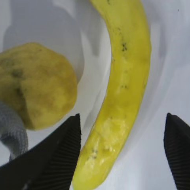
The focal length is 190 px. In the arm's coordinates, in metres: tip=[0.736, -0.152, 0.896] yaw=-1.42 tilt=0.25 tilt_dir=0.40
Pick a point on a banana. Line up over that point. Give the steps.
Banana: pixel (120, 87)
Going straight down, the gripper lands at: (124, 107)
Error right in the picture ≈ -0.002 m
Error up in the picture ≈ 0.018 m
Picture right, in the arm's axes = (cos(yaw), sin(yaw)) = (cos(-1.42), sin(-1.42)) = (0.150, -0.989)
Picture up, in the arm's axes = (-sin(yaw), cos(yaw)) = (0.989, 0.150)
Move = error right · picture right + error up · picture up = -0.002 · (0.150, -0.989) + 0.018 · (0.989, 0.150) = (0.018, 0.005) m
New position = tip + move = (0.736, -0.152) + (0.018, 0.005) = (0.754, -0.147) m
Length of the move = √(0.018² + 0.005²) = 0.019 m
Lined up to begin with (within 0.02 m)? 0.019 < 0.02, so yes
